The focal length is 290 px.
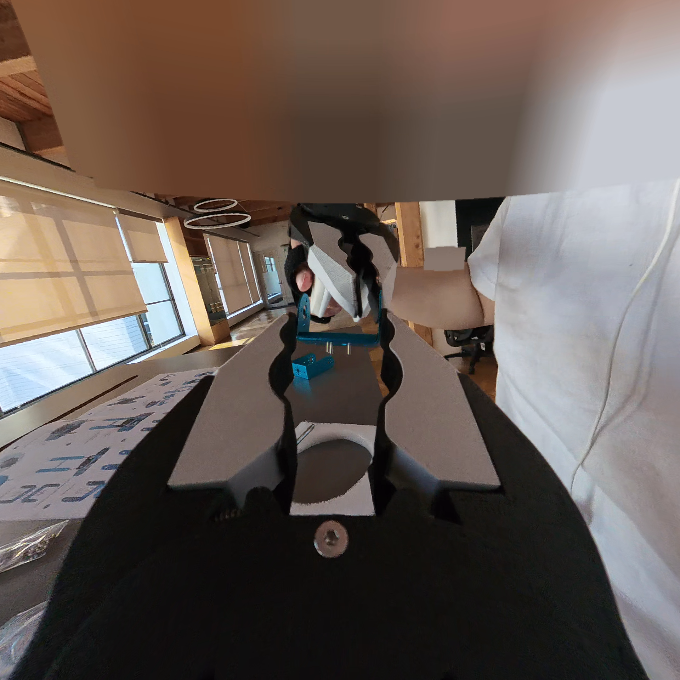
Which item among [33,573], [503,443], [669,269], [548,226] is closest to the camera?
[503,443]

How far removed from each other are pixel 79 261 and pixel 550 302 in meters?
5.379

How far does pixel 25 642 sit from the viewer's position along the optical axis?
0.153 m

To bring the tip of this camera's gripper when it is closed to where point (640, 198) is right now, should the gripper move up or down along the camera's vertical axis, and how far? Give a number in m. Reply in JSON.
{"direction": "up", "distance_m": 0.049}

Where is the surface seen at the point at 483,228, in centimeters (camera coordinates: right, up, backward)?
(204.8, 158.8, -406.8)

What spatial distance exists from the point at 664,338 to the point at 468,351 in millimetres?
3332

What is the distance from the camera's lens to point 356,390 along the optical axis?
43.0cm

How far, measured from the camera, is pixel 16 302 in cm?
312.2

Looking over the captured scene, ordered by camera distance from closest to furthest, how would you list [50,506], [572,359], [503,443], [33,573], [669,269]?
[503,443] < [669,269] < [572,359] < [33,573] < [50,506]

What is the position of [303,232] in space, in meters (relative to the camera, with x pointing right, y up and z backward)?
(-0.027, 0.078, -0.208)

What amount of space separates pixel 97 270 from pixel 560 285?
218.39 inches

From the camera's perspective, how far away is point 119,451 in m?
0.361

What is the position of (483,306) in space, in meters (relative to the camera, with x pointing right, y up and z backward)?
(0.192, 0.044, -0.381)

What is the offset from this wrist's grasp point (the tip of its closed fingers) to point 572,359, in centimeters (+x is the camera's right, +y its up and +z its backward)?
(13.2, -2.5, -0.8)

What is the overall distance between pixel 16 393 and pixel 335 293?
469.1 centimetres

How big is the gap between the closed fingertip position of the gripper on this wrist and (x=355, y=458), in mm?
183

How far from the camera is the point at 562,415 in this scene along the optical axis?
0.550 ft

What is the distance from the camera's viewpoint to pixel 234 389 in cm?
8.8

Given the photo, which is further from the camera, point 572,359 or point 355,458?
point 355,458

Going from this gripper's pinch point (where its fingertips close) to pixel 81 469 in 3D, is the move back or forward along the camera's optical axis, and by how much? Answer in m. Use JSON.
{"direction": "forward", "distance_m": 0.186}

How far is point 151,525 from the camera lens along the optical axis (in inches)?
2.20

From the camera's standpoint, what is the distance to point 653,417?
0.118 m

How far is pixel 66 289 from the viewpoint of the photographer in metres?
3.683

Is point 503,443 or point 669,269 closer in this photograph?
point 503,443

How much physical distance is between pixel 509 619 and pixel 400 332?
3.36 inches

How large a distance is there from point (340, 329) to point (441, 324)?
0.379 meters

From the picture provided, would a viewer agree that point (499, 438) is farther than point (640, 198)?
No
